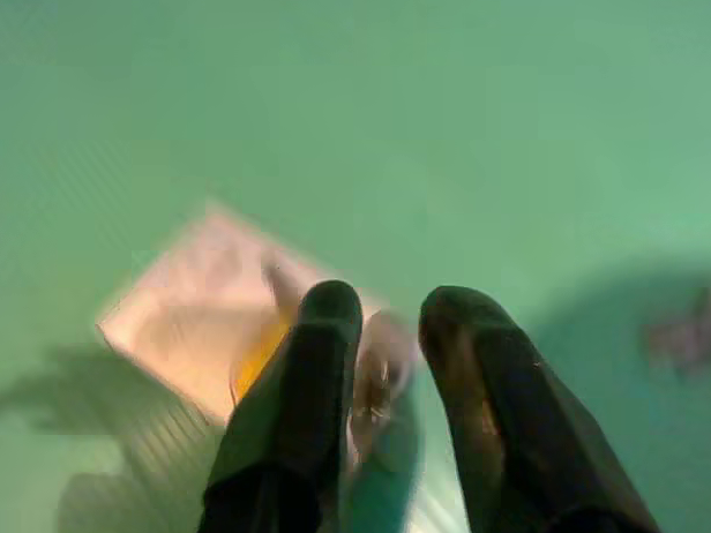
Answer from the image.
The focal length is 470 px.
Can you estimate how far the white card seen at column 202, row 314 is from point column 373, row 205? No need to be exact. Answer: 6 centimetres.
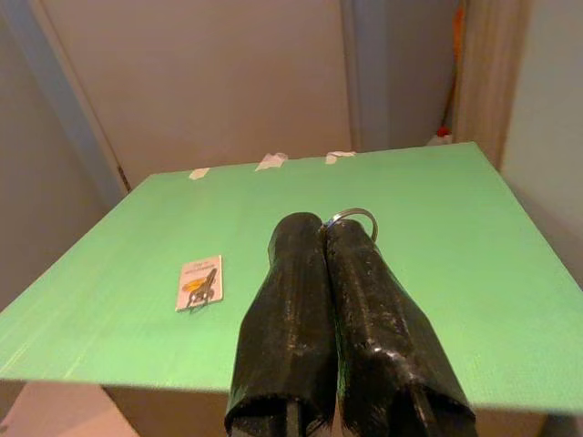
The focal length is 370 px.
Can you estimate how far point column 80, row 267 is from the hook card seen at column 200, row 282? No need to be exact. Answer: 21 centimetres.
